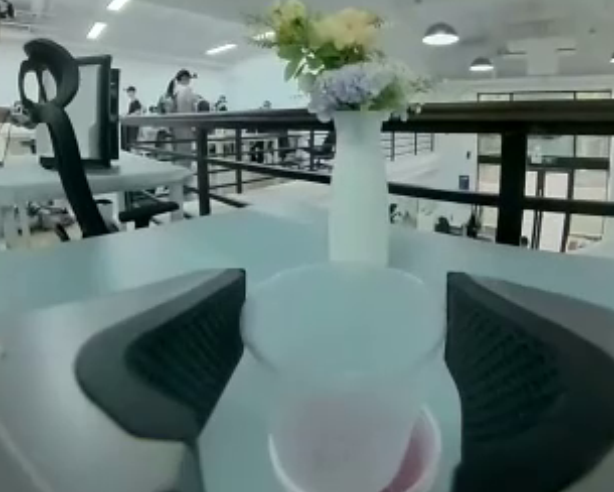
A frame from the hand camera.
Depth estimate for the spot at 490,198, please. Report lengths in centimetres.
67cm.

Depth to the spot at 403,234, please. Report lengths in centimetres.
59cm.

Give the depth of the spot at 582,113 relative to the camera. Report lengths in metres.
0.43m.

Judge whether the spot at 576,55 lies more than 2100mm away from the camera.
Yes.

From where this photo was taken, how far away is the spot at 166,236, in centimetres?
60cm.

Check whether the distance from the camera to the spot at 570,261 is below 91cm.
Yes.

